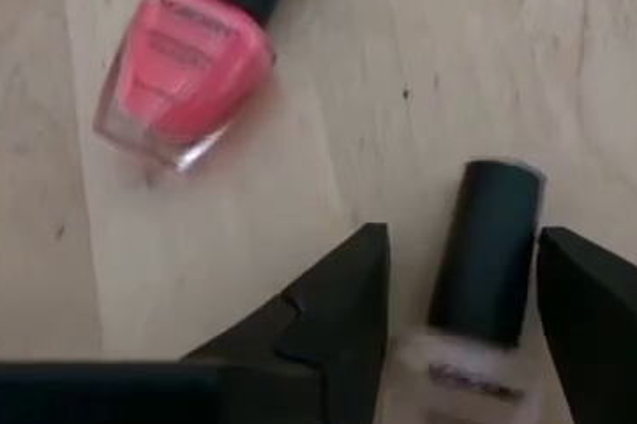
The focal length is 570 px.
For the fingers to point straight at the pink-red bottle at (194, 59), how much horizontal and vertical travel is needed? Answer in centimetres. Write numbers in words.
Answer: Left: five centimetres, up: four centimetres.
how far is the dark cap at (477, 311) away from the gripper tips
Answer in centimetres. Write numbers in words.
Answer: Two centimetres.
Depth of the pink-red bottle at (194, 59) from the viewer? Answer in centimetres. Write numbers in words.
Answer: Ten centimetres.
